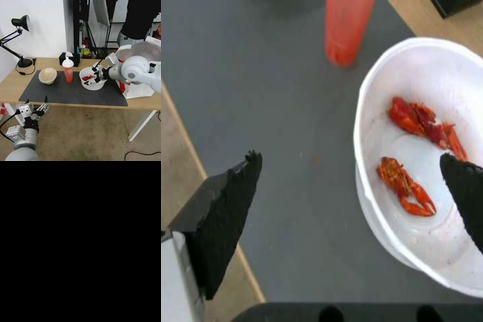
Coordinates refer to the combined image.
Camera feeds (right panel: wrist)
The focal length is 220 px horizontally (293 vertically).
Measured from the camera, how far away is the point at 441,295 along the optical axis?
10.73 inches

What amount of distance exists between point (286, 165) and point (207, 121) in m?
0.119

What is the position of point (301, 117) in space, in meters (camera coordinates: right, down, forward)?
(-0.030, -0.048, 0.324)

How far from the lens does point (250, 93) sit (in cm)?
32.7

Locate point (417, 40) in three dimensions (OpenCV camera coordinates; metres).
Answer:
(0.124, -0.118, 0.274)

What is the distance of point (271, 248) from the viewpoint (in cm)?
26.7

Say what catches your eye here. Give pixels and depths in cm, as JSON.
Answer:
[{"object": "red cup", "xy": [347, 26], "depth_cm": 30.3}, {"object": "white bowl", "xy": [459, 80], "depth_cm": 29.9}]

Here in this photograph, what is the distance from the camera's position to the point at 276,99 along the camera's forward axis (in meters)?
0.328

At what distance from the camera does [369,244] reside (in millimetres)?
281

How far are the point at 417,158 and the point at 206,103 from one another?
1.027 ft

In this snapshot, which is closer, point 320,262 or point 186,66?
point 320,262

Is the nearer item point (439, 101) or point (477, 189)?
point (477, 189)

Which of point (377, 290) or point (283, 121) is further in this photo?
point (283, 121)

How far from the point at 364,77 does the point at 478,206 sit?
0.293 m

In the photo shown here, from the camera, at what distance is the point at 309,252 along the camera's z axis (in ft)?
0.888

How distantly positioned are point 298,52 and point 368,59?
121 millimetres

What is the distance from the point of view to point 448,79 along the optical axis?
0.305m

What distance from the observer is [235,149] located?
298 mm
